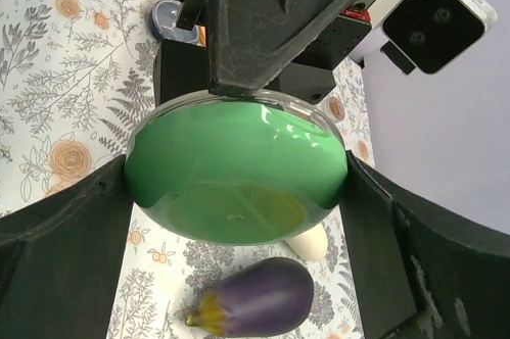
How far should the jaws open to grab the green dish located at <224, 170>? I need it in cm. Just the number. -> 6.8
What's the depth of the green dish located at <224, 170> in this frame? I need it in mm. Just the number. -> 107
